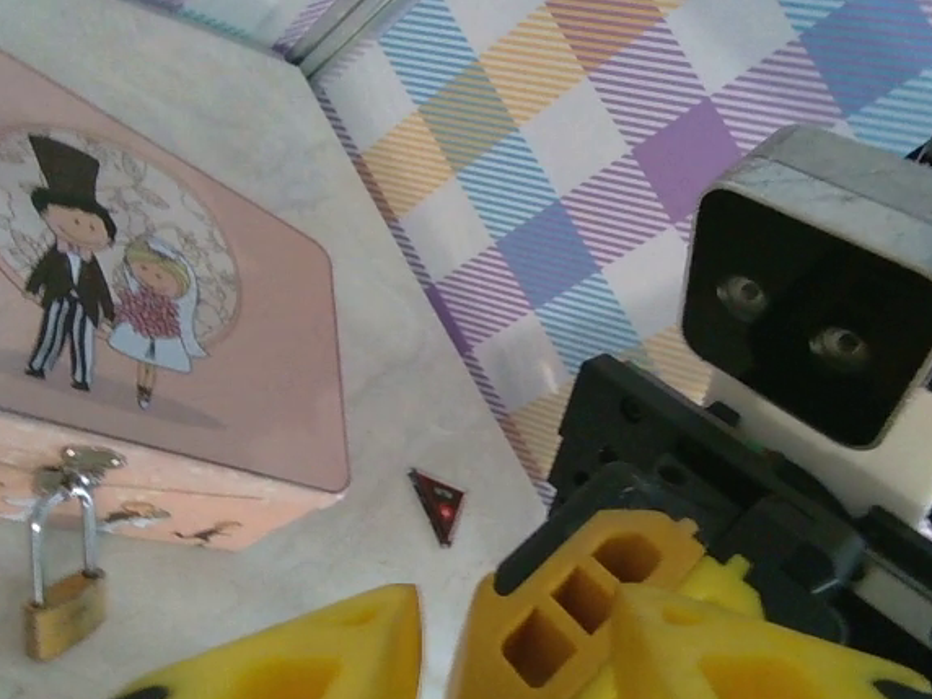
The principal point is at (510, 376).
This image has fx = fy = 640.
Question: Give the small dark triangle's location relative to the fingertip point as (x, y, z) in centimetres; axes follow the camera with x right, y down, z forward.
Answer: -6.0, 6.7, 42.7

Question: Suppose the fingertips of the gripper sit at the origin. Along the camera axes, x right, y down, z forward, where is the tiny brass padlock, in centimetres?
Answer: -18.0, 5.8, 16.2

